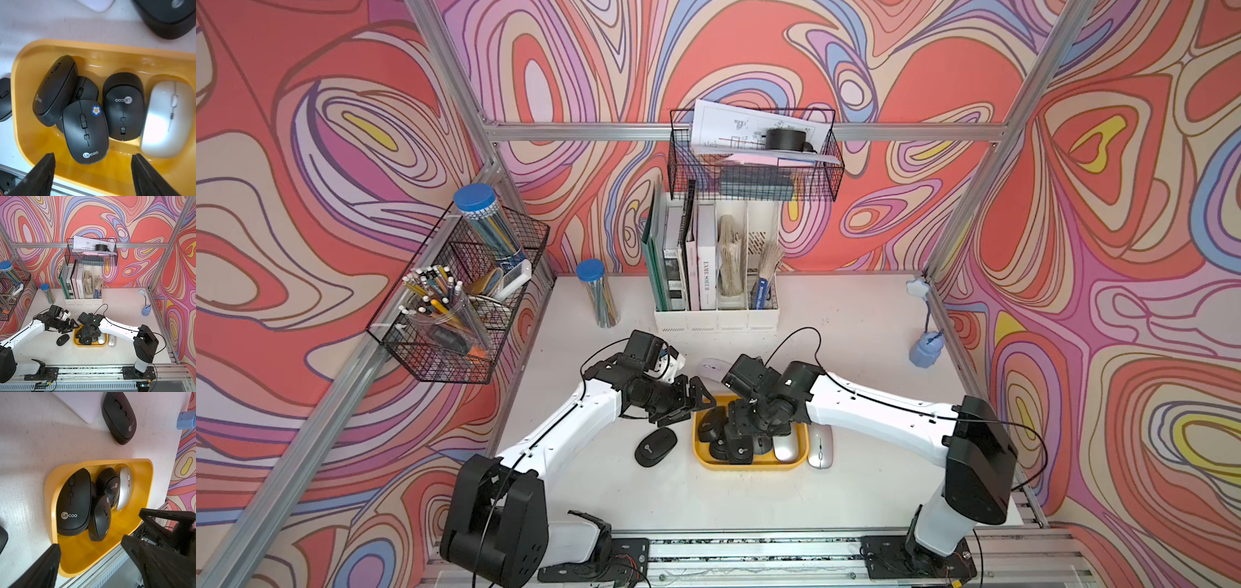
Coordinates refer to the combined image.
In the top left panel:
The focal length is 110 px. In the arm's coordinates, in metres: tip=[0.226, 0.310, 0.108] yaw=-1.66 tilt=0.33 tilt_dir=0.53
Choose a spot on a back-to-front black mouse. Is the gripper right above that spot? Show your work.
Back-to-front black mouse: pixel (123, 107)
Spot straight below the gripper: (104, 131)
Gap right in the image ≈ 0.024 m
Gap up in the image ≈ 0.028 m
Image right, in the arm's axes = (cos(yaw), sin(yaw)) = (cos(-1.66), sin(-1.66)) = (-0.089, -0.996)
Image up, in the arm's axes = (-sin(yaw), cos(yaw)) = (0.996, -0.089)
Move = gap right × image right + gap up × image up = 0.024 × (-0.089, -0.996) + 0.028 × (0.996, -0.089) = (0.026, -0.026) m
Target = tip + move = (0.226, 0.310) + (0.026, -0.026) = (0.252, 0.284) m
Length of the move = √(0.026² + (-0.026)²) = 0.037 m
Lined up (within 0.02 m)? 0.037 ≥ 0.02, so no
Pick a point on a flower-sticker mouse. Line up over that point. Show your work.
Flower-sticker mouse: pixel (85, 130)
Spot straight below the gripper: (104, 131)
Gap right in the image ≈ -0.025 m
Gap up in the image ≈ 0.001 m
Image right, in the arm's axes = (cos(yaw), sin(yaw)) = (cos(-1.66), sin(-1.66)) = (-0.089, -0.996)
Image up, in the arm's axes = (-sin(yaw), cos(yaw)) = (0.996, -0.089)
Move = gap right × image right + gap up × image up = -0.025 × (-0.089, -0.996) + 0.001 × (0.996, -0.089) = (0.003, 0.025) m
Target = tip + move = (0.226, 0.310) + (0.003, 0.025) = (0.229, 0.335) m
Length of the move = √(0.003² + 0.025²) = 0.025 m
Lined up to begin with (within 0.02 m)? 0.025 ≥ 0.02, so no
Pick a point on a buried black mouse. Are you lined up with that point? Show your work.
Buried black mouse: pixel (86, 88)
Spot straight below the gripper: (104, 131)
Gap right in the image ≈ -0.032 m
Gap up in the image ≈ 0.049 m
Image right, in the arm's axes = (cos(yaw), sin(yaw)) = (cos(-1.66), sin(-1.66)) = (-0.089, -0.996)
Image up, in the arm's axes = (-sin(yaw), cos(yaw)) = (0.996, -0.089)
Move = gap right × image right + gap up × image up = -0.032 × (-0.089, -0.996) + 0.049 × (0.996, -0.089) = (0.052, 0.028) m
Target = tip + move = (0.226, 0.310) + (0.052, 0.028) = (0.278, 0.338) m
Length of the move = √(0.052² + 0.028²) = 0.059 m
Lined up (within 0.02 m)? 0.059 ≥ 0.02, so no
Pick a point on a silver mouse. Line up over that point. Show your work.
Silver mouse: pixel (167, 119)
Spot straight below the gripper: (104, 131)
Gap right in the image ≈ 0.081 m
Gap up in the image ≈ 0.015 m
Image right, in the arm's axes = (cos(yaw), sin(yaw)) = (cos(-1.66), sin(-1.66)) = (-0.089, -0.996)
Image up, in the arm's axes = (-sin(yaw), cos(yaw)) = (0.996, -0.089)
Move = gap right × image right + gap up × image up = 0.081 × (-0.089, -0.996) + 0.015 × (0.996, -0.089) = (0.008, -0.082) m
Target = tip + move = (0.226, 0.310) + (0.008, -0.082) = (0.234, 0.228) m
Length of the move = √(0.008² + (-0.082)²) = 0.082 m
Lined up to begin with (within 0.02 m)? 0.082 ≥ 0.02, so no
